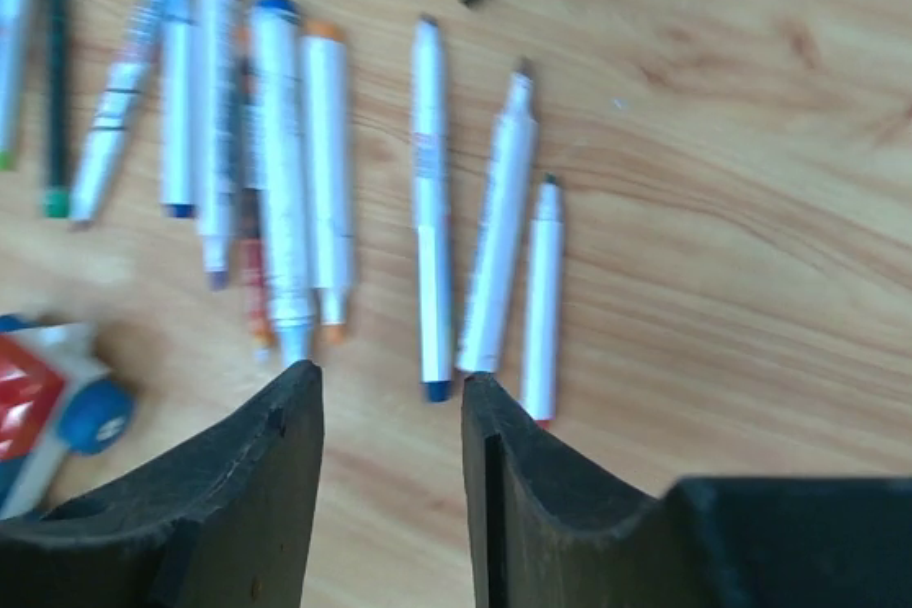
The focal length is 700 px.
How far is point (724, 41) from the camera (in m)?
0.224
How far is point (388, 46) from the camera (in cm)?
24.7
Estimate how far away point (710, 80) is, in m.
0.226
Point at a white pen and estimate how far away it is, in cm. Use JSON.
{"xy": [427, 56], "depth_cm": 23.9}
